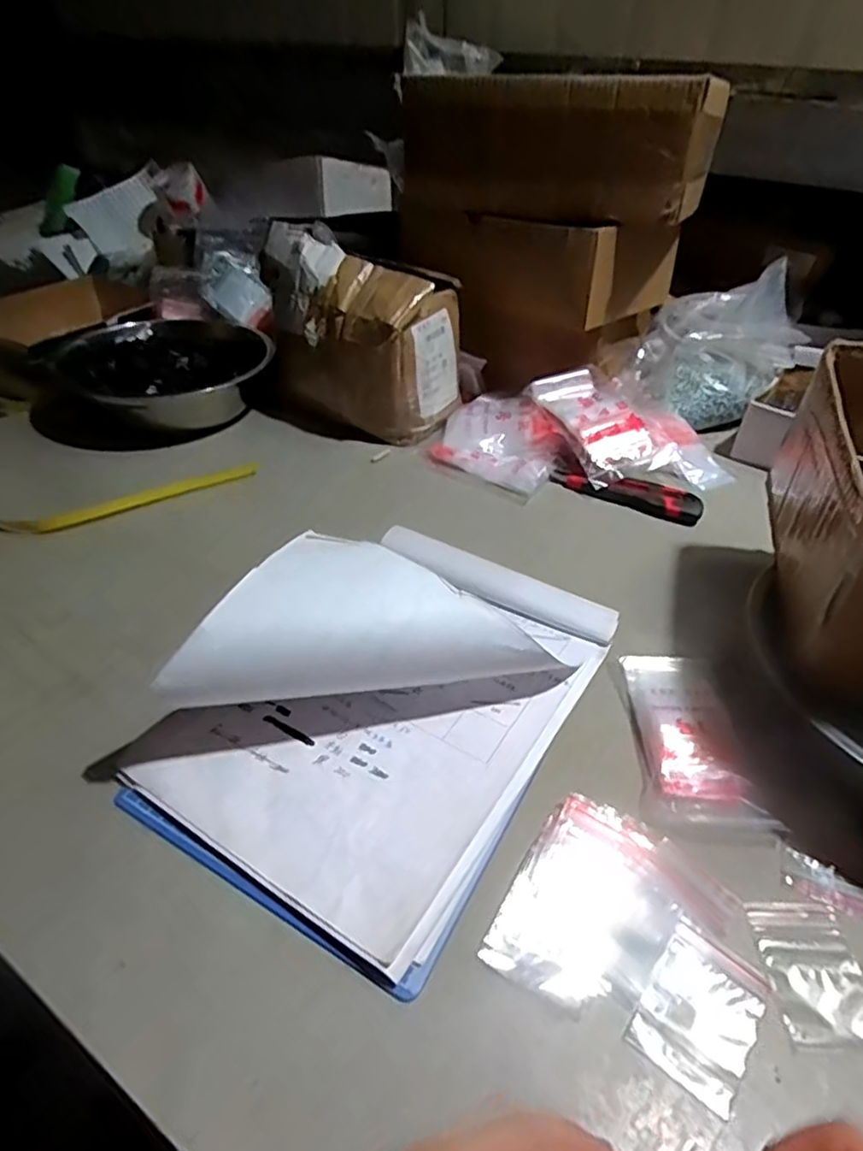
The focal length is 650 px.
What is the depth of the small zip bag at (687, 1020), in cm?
32.3
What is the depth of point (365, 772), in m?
0.378
